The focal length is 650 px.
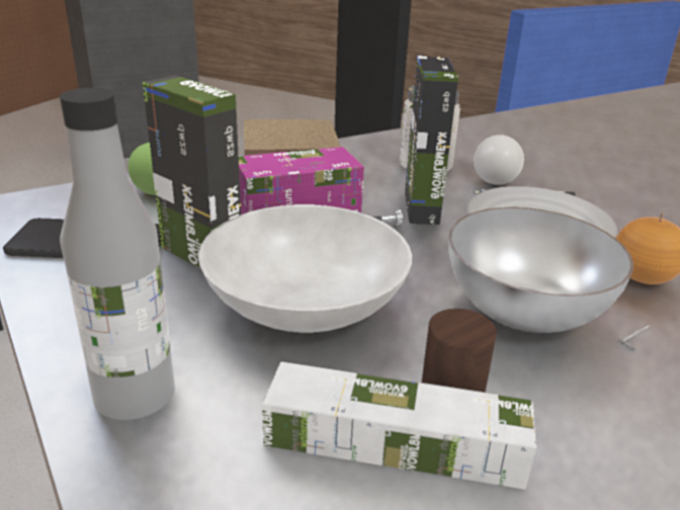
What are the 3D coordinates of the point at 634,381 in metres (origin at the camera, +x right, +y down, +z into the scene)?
(0.247, 0.107, 0.535)

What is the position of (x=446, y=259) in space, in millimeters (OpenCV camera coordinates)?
(116, 5, 702)

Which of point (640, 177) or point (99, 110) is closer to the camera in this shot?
point (99, 110)

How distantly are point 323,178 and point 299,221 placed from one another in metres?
0.068

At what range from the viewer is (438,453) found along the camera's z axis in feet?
1.424

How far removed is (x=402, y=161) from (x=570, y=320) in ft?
1.419

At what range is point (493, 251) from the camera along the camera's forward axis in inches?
26.10

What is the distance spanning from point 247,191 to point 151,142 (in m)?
0.109

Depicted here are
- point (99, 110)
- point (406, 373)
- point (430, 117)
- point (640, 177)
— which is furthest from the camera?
point (640, 177)

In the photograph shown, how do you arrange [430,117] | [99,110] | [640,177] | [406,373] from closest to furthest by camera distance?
[99,110], [406,373], [430,117], [640,177]

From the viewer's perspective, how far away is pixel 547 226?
65.9 cm

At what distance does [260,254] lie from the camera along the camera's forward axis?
2.159 feet

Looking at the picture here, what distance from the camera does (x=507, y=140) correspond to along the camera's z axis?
851 mm

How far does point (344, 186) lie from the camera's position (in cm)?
73.3

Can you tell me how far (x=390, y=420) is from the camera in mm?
432

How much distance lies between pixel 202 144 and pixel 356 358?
23.5 centimetres

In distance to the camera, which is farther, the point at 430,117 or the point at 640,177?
the point at 640,177

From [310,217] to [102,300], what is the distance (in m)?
0.286

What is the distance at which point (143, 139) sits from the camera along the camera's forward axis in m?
2.664

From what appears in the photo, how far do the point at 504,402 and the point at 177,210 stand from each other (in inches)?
14.70

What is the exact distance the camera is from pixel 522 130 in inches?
43.05

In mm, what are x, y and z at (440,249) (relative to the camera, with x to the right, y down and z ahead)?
(112, -6, 721)
